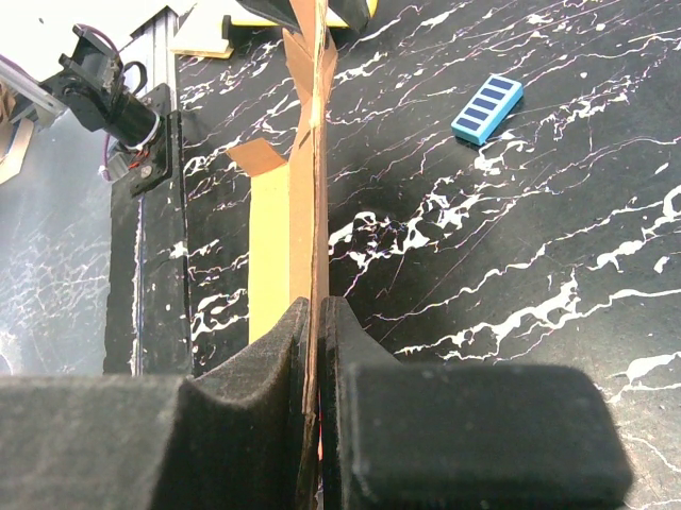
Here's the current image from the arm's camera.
The distance between the lens and pixel (465, 486) is twenty-nine millimetres.
Measured in 3D, the distance from pixel (444, 104) to pixel (618, 244) is one hundred ninety-three millimetres.
Pixel (618, 244) is at a depth of two hundred seventy-two millimetres.
The estimated depth of pixel (444, 104) from the camera is three hundred eighty-one millimetres.
Pixel (118, 173) lies at roughly six hundred six millimetres from the camera.
The camera sees pixel (255, 321) at a depth of three hundred eighty millimetres.
Measured from the camera, the farther of pixel (126, 209) and pixel (546, 321) is pixel (126, 209).
Straight-line distance, pixel (118, 173) to pixel (546, 321): five hundred ninety-one millimetres.
